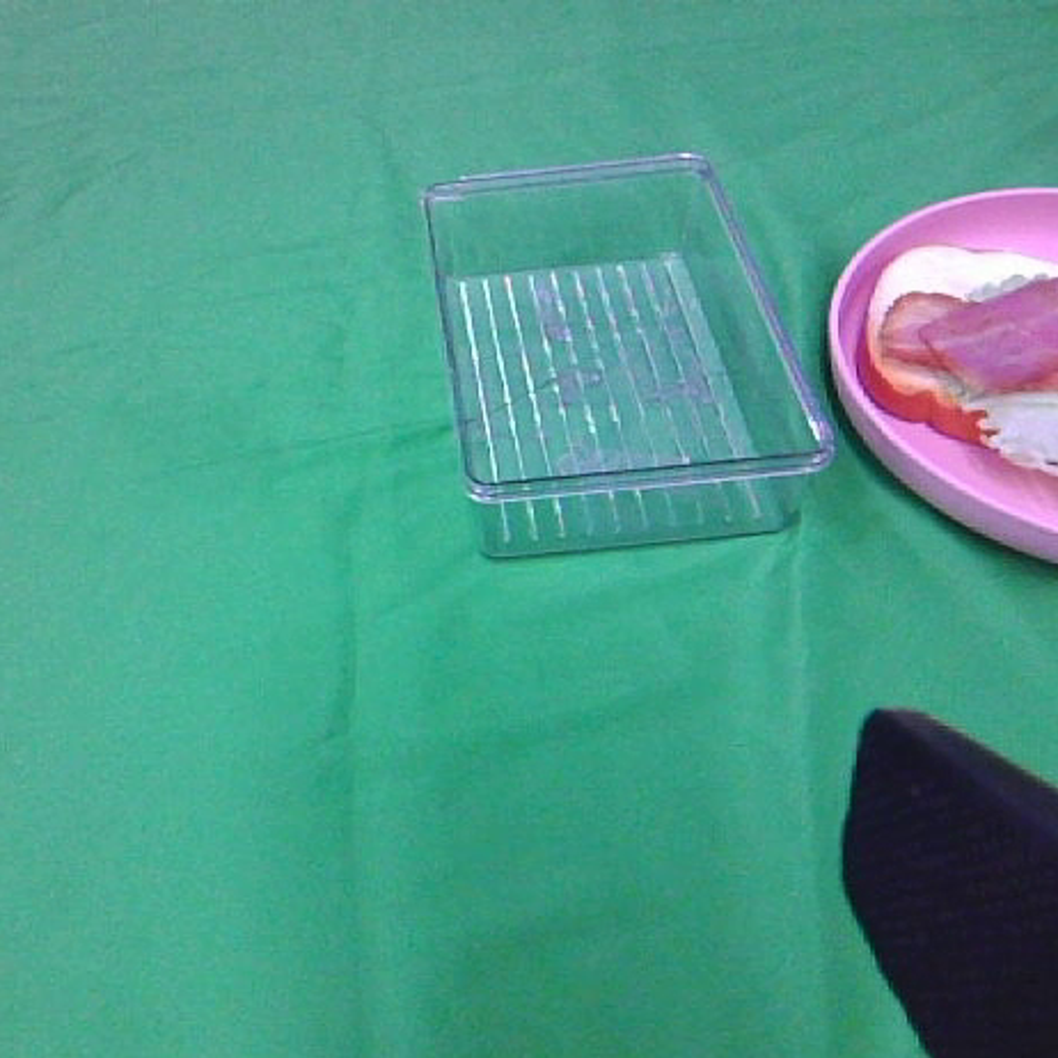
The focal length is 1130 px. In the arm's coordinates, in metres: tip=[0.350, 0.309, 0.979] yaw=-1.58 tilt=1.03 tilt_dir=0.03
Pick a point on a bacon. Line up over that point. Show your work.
Bacon: at (1047, 326)
Where the gripper would land: below the image
Error right in the image ~ 0.245 m
Error up in the image ~ 0.276 m
Image right, in the arm's axes = (cos(yaw), sin(yaw)) = (cos(-1.58), sin(-1.58)) = (-0.009, -1.000)
Image up, in the arm's axes = (-sin(yaw), cos(yaw)) = (1.000, -0.009)
Move = error right * image right + error up * image up = 0.245 * (-0.009, -1.000) + 0.276 * (1.000, -0.009) = (0.274, -0.247) m
Target = tip + move = (0.350, 0.309) + (0.274, -0.247) = (0.624, 0.062) m
Distance to move = sqrt(0.274**2 + (-0.247)**2) = 0.369 m
Lined up to begin with (within 0.02 m)? 0.369 >= 0.02, so no
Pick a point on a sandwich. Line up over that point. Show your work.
Sandwich: at (1001, 349)
Where the gripper would land: below the image
Error right in the image ~ 0.229 m
Error up in the image ~ 0.273 m
Image right, in the arm's axes = (cos(yaw), sin(yaw)) = (cos(-1.58), sin(-1.58)) = (-0.009, -1.000)
Image up, in the arm's axes = (-sin(yaw), cos(yaw)) = (1.000, -0.009)
Move = error right * image right + error up * image up = 0.229 * (-0.009, -1.000) + 0.273 * (1.000, -0.009) = (0.271, -0.231) m
Target = tip + move = (0.350, 0.309) + (0.271, -0.231) = (0.621, 0.078) m
Distance to move = sqrt(0.271**2 + (-0.231)**2) = 0.356 m
Lined up to begin with (within 0.02 m)? 0.356 >= 0.02, so no
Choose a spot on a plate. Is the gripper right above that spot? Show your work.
Plate: at (1036, 514)
Where the gripper would land: below the image
Error right in the image ~ 0.230 m
Error up in the image ~ 0.210 m
Image right, in the arm's axes = (cos(yaw), sin(yaw)) = (cos(-1.58), sin(-1.58)) = (-0.009, -1.000)
Image up, in the arm's axes = (-sin(yaw), cos(yaw)) = (1.000, -0.009)
Move = error right * image right + error up * image up = 0.230 * (-0.009, -1.000) + 0.210 * (1.000, -0.009) = (0.208, -0.232) m
Target = tip + move = (0.350, 0.309) + (0.208, -0.232) = (0.558, 0.077) m
Distance to move = sqrt(0.208**2 + (-0.232)**2) = 0.312 m
Lined up (within 0.02 m)? 0.312 >= 0.02, so no
